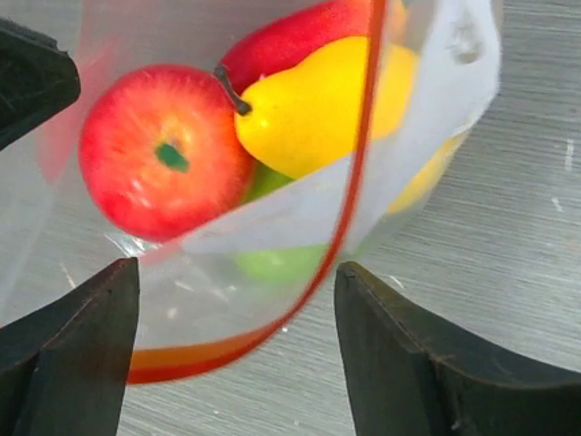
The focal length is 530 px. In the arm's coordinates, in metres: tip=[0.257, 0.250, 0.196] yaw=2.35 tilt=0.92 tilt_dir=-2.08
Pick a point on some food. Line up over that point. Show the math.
Food: at (296, 125)
Going straight down, the gripper lands at: (343, 237)
Offset right in the picture ≈ 0.004 m
Offset up in the picture ≈ 0.050 m
Picture right, in the arm's axes = (cos(yaw), sin(yaw)) = (cos(2.35), sin(2.35)) = (-0.703, 0.711)
Picture up, in the arm's axes = (-sin(yaw), cos(yaw)) = (-0.711, -0.703)
Move = offset right × picture right + offset up × picture up = 0.004 × (-0.703, 0.711) + 0.050 × (-0.711, -0.703) = (-0.038, -0.032) m
Target = tip + move = (0.257, 0.250) + (-0.038, -0.032) = (0.219, 0.218) m
Length of the move = √((-0.038)² + (-0.032)²) = 0.050 m
Lined up already (within 0.02 m)? 0.050 ≥ 0.02, so no
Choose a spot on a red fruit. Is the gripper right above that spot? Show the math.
Red fruit: at (164, 163)
Going straight down, the gripper lands at: (343, 237)
Offset right in the picture ≈ -0.045 m
Offset up in the picture ≈ 0.035 m
Picture right, in the arm's axes = (cos(yaw), sin(yaw)) = (cos(2.35), sin(2.35)) = (-0.703, 0.711)
Picture up, in the arm's axes = (-sin(yaw), cos(yaw)) = (-0.711, -0.703)
Move = offset right × picture right + offset up × picture up = -0.045 × (-0.703, 0.711) + 0.035 × (-0.711, -0.703) = (0.007, -0.057) m
Target = tip + move = (0.257, 0.250) + (0.007, -0.057) = (0.264, 0.193) m
Length of the move = √(0.007² + (-0.057)²) = 0.057 m
Lined up (within 0.02 m)? 0.057 ≥ 0.02, so no
